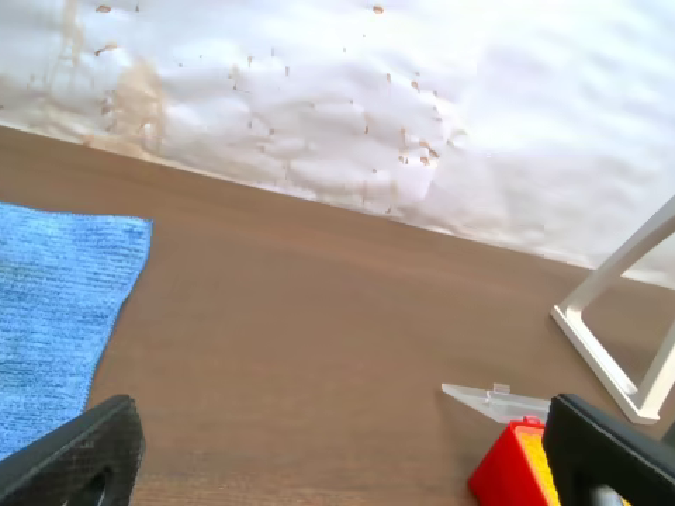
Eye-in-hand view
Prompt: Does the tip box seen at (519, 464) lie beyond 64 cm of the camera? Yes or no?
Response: no

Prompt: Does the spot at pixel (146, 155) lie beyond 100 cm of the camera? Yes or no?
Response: no

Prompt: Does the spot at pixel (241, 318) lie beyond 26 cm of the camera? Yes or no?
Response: yes

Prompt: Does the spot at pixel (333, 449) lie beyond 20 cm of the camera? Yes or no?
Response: yes

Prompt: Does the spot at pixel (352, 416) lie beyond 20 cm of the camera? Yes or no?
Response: yes

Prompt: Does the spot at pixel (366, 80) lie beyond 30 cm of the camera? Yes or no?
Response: yes

